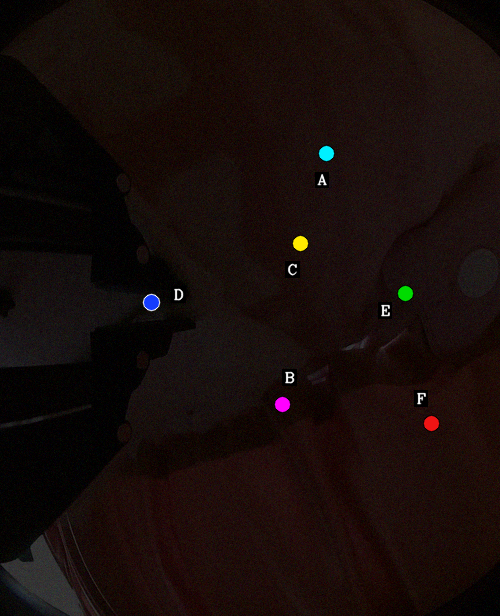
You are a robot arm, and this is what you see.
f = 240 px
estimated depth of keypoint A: 0.106 m.
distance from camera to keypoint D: 0.126 m.
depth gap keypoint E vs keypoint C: 0.048 m.
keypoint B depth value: 0.296 m.
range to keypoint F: 0.158 m.
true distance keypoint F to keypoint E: 0.136 m.
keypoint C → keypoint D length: 0.102 m.
